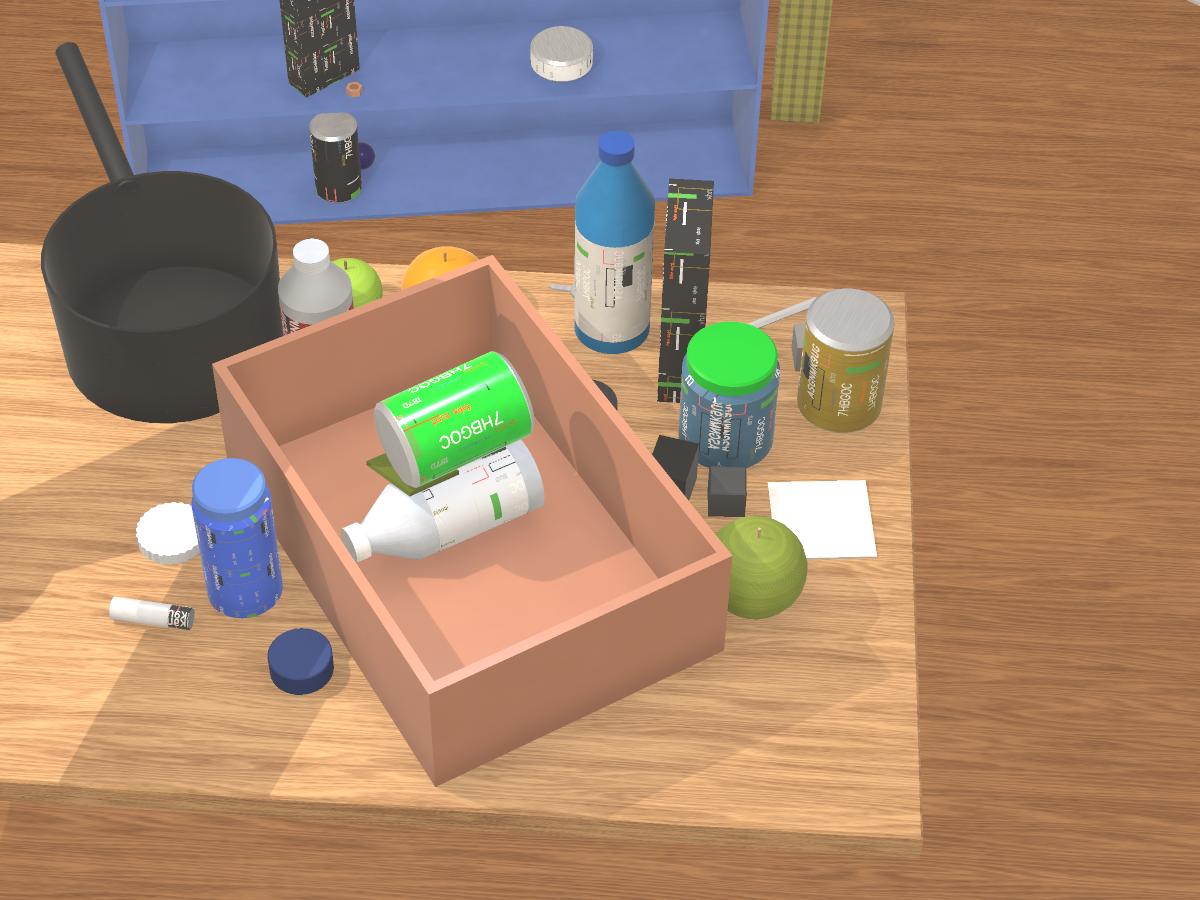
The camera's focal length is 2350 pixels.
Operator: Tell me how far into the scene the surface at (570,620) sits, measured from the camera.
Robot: 1.74m
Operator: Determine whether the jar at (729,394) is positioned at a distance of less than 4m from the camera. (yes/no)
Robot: Yes
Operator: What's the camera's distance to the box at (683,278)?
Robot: 1.94m
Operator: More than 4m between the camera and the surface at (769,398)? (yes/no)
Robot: No
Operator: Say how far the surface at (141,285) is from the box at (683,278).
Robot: 0.52m
